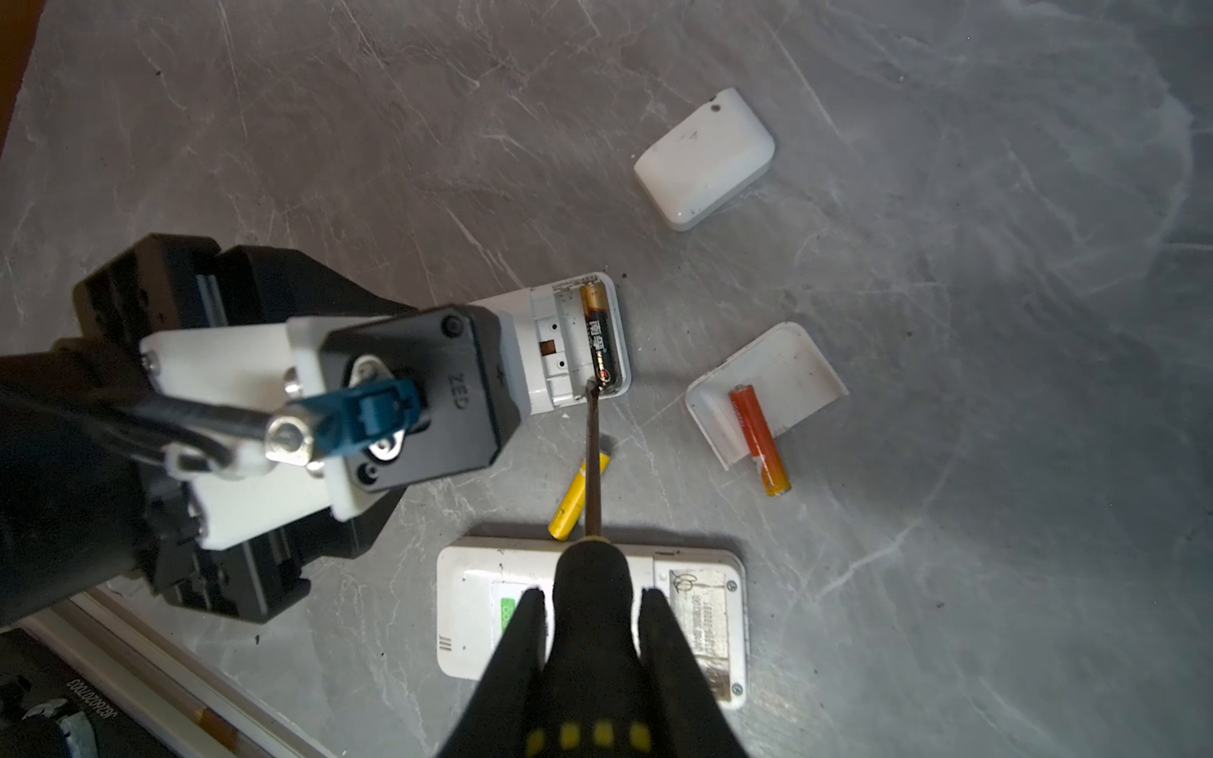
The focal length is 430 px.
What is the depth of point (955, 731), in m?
0.158
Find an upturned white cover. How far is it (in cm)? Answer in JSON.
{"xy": [798, 367], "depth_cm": 17.9}
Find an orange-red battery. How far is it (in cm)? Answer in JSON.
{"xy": [759, 439], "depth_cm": 17.4}
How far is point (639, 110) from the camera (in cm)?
20.8
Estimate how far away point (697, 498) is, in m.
0.188
